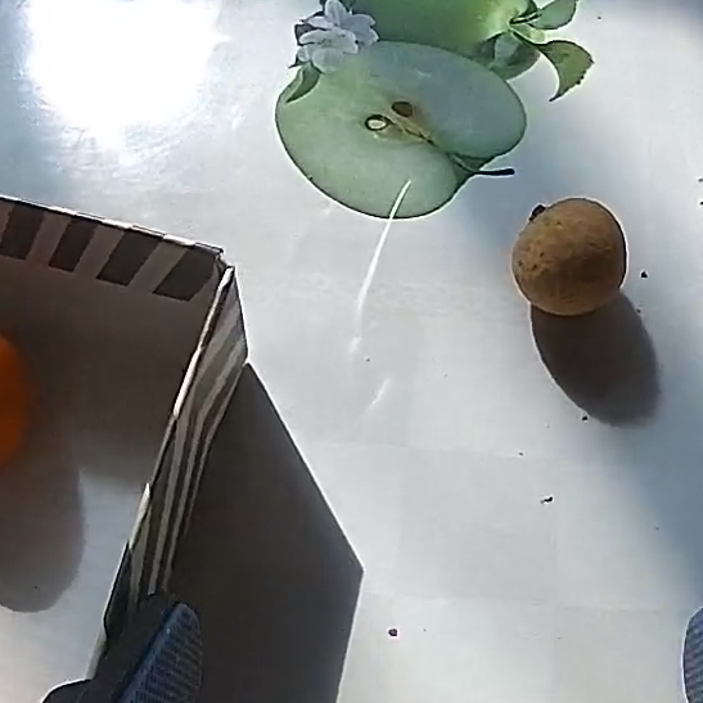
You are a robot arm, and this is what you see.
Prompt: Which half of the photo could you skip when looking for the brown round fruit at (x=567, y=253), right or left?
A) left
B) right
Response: A

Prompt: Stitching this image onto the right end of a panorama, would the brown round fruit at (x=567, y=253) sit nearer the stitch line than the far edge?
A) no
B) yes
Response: A

